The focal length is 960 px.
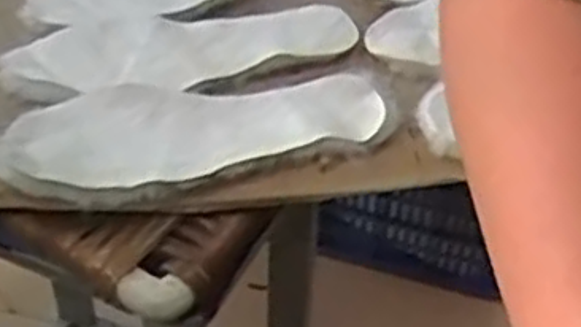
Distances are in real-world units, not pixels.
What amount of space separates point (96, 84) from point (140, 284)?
0.519 ft

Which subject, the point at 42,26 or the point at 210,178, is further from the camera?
the point at 42,26

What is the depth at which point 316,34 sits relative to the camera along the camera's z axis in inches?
30.57

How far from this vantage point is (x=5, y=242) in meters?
0.661

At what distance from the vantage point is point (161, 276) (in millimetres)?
617

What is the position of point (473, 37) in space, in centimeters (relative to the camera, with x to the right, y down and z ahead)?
(6.9, -4.7, 35.8)

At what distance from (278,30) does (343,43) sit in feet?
0.175

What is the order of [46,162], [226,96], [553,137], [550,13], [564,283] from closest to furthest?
[564,283] < [553,137] < [550,13] < [46,162] < [226,96]

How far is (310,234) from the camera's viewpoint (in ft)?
2.829

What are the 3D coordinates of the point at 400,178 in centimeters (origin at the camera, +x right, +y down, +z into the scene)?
(7.8, 1.1, 67.1)

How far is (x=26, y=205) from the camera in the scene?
63.1cm

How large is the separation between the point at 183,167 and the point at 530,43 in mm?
349

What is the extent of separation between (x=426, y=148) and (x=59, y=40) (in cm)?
28.5

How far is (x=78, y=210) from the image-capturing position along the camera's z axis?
636mm

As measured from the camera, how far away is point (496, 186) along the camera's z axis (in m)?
0.307

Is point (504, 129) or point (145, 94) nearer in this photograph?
point (504, 129)

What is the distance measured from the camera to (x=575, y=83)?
31.0 cm

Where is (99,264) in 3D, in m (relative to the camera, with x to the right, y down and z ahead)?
(-0.123, 0.065, 0.624)

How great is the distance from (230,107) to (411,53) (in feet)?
0.521

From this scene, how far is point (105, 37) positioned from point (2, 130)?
0.403ft

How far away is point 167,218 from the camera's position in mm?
641

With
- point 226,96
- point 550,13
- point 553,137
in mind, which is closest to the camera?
point 553,137
